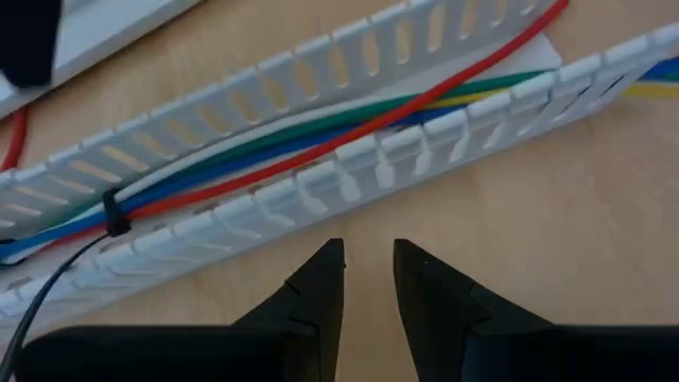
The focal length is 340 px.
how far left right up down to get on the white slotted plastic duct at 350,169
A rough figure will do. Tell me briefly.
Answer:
Roughly 1 centimetre left and 3 centimetres up.
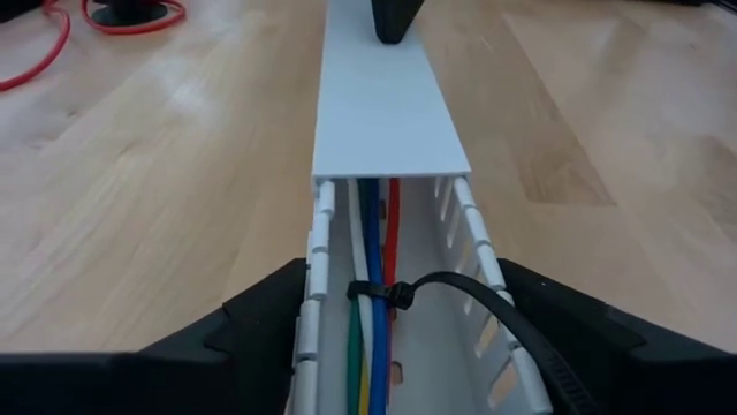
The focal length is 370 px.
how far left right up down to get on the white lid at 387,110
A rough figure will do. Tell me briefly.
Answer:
Roughly 0 centimetres left and 4 centimetres up.
